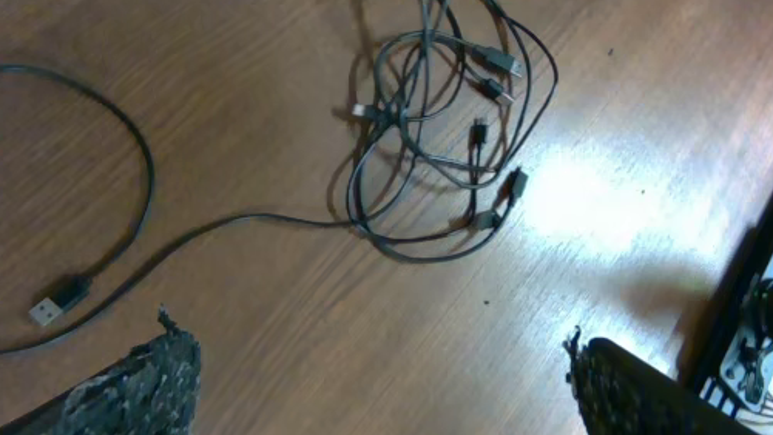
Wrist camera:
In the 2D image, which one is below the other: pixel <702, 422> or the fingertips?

pixel <702, 422>

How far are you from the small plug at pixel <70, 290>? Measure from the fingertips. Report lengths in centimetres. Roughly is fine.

29

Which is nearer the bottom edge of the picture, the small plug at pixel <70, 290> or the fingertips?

the fingertips

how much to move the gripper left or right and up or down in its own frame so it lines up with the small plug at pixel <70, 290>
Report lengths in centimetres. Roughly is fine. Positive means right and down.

[-20, 12]

